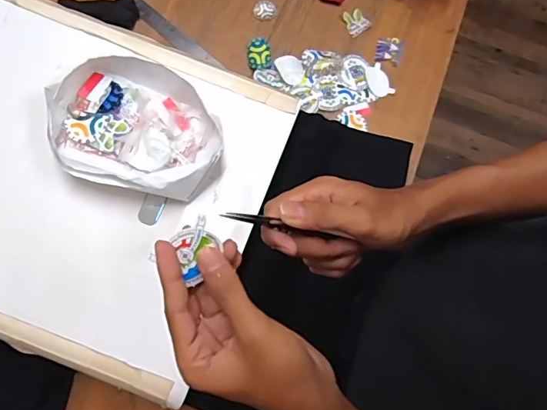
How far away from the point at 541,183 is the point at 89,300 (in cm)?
47.8

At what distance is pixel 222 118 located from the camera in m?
0.583

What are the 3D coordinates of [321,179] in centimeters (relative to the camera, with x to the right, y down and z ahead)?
(3.8, -2.1, 37.7)

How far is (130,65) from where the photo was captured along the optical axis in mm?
552

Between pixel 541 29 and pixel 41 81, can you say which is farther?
pixel 541 29

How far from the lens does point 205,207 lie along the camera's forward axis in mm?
561

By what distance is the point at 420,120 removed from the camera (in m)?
0.777

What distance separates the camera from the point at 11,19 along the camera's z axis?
58.9 cm

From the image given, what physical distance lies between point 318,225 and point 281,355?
95 mm

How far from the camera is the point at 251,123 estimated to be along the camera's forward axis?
1.927 ft

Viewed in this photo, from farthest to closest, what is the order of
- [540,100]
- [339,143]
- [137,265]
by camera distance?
[540,100], [339,143], [137,265]

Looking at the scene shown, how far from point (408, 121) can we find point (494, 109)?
3.409ft

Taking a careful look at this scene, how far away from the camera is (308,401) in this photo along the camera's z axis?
0.315 meters

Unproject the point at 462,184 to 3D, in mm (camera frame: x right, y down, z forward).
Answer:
(157, -18, 393)

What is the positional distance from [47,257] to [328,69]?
51.5 centimetres

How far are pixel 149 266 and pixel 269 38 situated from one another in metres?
0.447

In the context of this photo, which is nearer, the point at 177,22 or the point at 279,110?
the point at 279,110

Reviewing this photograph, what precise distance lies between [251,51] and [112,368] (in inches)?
20.66

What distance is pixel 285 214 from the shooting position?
13.41 inches

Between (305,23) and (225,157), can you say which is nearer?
(225,157)

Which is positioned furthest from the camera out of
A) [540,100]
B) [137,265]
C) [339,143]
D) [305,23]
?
[540,100]

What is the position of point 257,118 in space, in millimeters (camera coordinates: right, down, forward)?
(-21, -111, 590)

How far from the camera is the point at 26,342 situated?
1.742 ft
